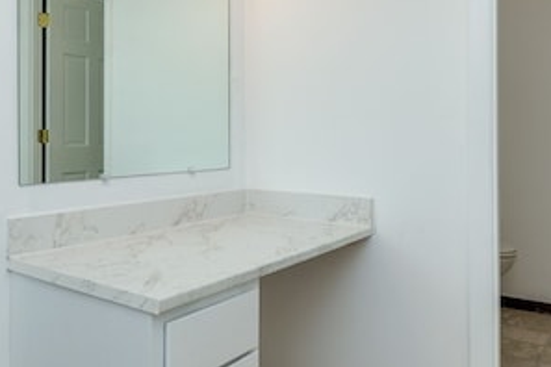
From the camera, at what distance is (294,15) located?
83.4 inches

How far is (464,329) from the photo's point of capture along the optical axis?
185 cm

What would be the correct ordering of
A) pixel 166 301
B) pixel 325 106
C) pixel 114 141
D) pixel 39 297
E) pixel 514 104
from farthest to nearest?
pixel 514 104 > pixel 325 106 > pixel 114 141 > pixel 39 297 > pixel 166 301

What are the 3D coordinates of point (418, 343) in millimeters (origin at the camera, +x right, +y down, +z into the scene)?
(459, 523, 1938)

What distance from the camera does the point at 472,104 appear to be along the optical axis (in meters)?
1.75

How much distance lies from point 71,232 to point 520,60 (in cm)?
298

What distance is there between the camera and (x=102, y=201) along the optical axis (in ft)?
5.47

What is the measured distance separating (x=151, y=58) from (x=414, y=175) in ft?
3.23

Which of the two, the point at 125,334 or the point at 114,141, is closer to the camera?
the point at 125,334

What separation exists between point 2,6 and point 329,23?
115 centimetres

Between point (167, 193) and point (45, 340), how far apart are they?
0.70 metres

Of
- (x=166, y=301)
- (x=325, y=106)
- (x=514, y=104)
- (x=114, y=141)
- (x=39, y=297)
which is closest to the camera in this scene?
(x=166, y=301)

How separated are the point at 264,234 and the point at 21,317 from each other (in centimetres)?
78

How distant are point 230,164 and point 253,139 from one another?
0.15 m

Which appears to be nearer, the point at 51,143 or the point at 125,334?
the point at 125,334

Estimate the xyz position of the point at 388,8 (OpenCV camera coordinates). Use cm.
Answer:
(38, -61, 190)

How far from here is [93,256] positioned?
145cm

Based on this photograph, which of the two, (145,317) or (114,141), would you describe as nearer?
(145,317)

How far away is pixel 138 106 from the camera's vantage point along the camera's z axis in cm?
182

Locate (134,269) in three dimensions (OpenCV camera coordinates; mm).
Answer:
(-345, 205, 1320)

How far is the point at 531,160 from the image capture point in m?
3.50

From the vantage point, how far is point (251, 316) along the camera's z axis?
141 cm

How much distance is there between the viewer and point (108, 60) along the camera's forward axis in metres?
1.71
